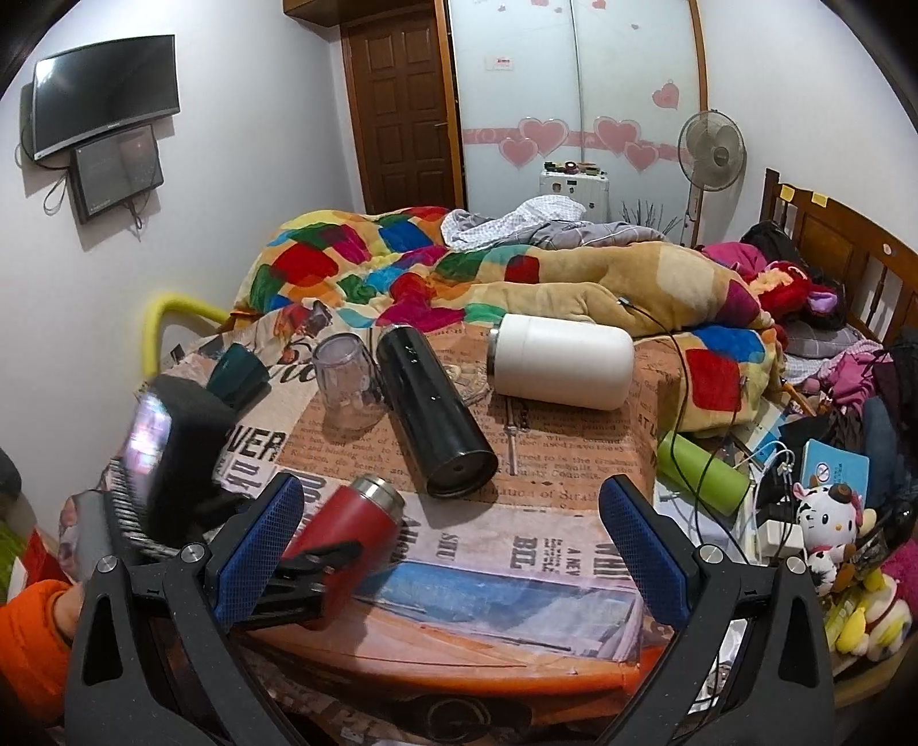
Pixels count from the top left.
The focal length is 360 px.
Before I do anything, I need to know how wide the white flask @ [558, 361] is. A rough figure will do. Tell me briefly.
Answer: The white flask @ [558, 361] has a width of 81 mm.
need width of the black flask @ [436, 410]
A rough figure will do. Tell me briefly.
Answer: The true width of the black flask @ [436, 410] is 60 mm.
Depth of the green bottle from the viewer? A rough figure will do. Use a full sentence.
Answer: In camera coordinates, the green bottle has a depth of 362 mm.
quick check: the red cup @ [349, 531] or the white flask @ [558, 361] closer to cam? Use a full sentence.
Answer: Between the red cup @ [349, 531] and the white flask @ [558, 361], the lens is nearest to the red cup.
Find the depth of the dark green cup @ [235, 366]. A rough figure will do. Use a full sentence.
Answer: The scene depth at the dark green cup @ [235, 366] is 391 mm.
